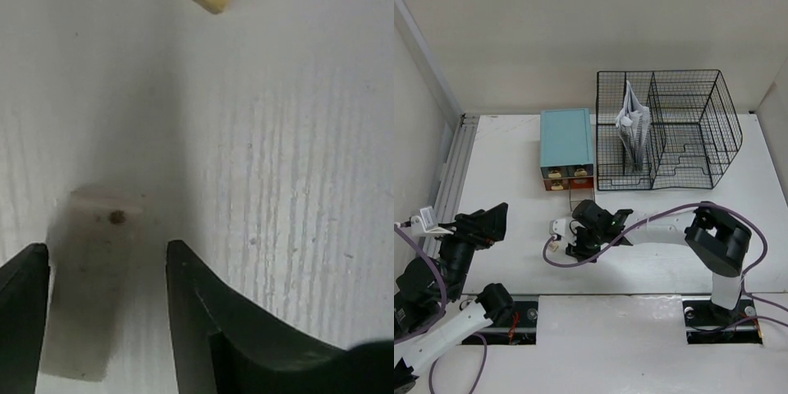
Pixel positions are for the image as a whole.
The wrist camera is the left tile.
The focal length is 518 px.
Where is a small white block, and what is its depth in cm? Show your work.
Location: (94, 287)
Edges: (59, 376), (105, 190)
Apparent span = √((105 - 59)² + (376 - 190)²) = 192 px
Physical span ≈ 5.6 cm
Depth = focal length × physical span / apparent span = 518 × 5.6 / 192 = 15.1 cm
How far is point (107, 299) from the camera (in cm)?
14.8
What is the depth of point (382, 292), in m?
0.15
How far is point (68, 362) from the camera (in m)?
0.15
